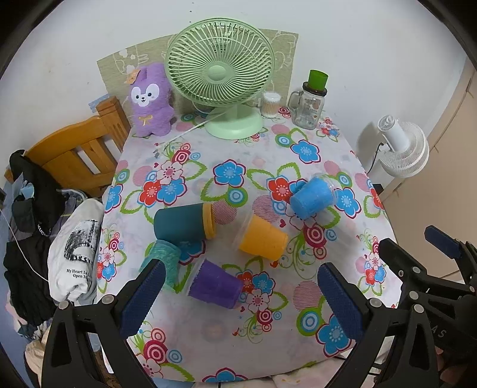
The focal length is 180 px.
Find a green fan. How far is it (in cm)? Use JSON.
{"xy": [219, 61], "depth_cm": 24.7}
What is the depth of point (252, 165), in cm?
43.2
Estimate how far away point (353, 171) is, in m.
0.44
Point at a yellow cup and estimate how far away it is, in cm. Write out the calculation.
Location: (264, 240)
Opposite edges: (254, 254), (271, 224)
Span in pixels = sqrt((271 - 254)^2 + (254 - 224)^2) = 34 px
Actual span: about 5.7 cm
Distance = focal length * actual span / span in pixels = 180 * 5.7 / 34 = 30.2 cm
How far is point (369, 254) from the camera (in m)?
0.33
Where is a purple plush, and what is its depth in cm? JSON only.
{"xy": [153, 112], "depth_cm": 41.9}
